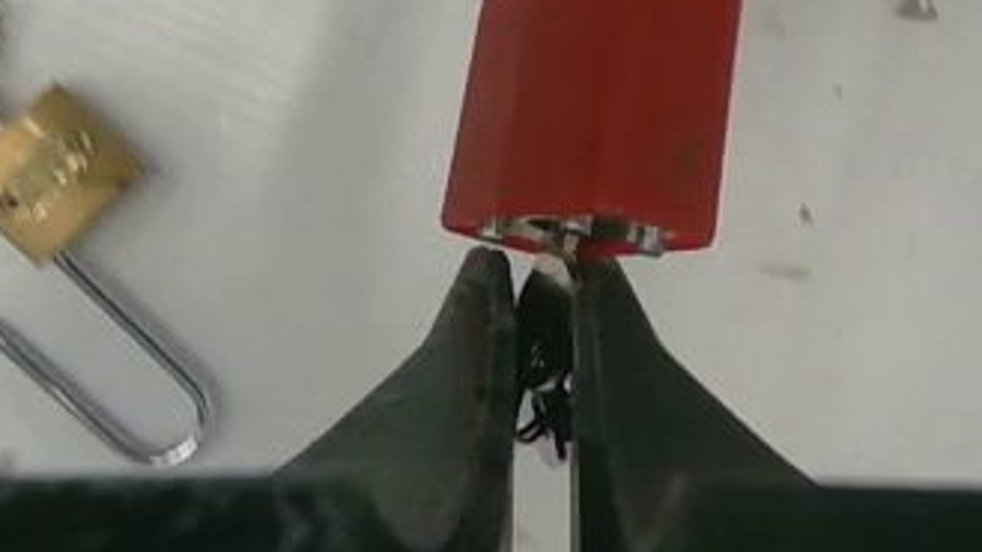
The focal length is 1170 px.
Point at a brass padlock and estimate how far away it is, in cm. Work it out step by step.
Location: (61, 162)
Edge pixels: (4, 129), (94, 220)
Span in pixels = √((94 − 4)² + (220 − 129)²) = 128 px
True span ≈ 2.6 cm
Distance from the camera = focal length × true span ÷ span in pixels = 1170 × 2.6 ÷ 128 = 23.8 cm
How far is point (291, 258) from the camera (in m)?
0.27
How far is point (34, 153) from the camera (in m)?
0.24
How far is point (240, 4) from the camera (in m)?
0.26
